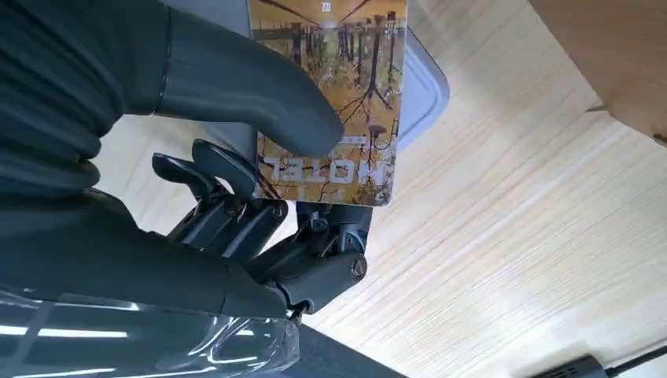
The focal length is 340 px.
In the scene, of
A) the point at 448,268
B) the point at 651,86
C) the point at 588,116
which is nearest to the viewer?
the point at 651,86

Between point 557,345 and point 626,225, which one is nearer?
point 626,225

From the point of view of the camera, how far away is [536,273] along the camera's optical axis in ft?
0.780

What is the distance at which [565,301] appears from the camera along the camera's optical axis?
10.15 inches

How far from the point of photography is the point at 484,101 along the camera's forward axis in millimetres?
167

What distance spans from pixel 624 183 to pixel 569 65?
9.1 centimetres

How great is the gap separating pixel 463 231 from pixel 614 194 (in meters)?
0.092

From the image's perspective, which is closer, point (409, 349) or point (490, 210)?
point (490, 210)

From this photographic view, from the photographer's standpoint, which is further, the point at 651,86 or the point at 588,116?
the point at 588,116

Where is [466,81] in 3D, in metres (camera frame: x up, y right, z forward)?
(0.053, 0.063, 0.162)

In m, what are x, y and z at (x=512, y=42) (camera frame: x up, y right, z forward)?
(0.067, 0.081, 0.153)

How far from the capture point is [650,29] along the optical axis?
0.325 feet

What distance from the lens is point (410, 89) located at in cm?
13.9

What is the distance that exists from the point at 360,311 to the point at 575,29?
20.5 centimetres

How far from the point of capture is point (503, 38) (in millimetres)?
152

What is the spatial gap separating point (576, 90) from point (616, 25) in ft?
0.208

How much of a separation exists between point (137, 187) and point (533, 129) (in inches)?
8.55

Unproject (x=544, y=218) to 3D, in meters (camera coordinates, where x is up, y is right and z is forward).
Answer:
(-0.017, 0.132, 0.211)

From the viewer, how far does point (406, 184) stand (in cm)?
19.1

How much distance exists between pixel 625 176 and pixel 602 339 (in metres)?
0.174

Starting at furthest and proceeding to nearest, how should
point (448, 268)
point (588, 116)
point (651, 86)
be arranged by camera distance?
point (448, 268)
point (588, 116)
point (651, 86)

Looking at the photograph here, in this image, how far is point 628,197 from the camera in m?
0.205

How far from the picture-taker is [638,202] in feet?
0.683
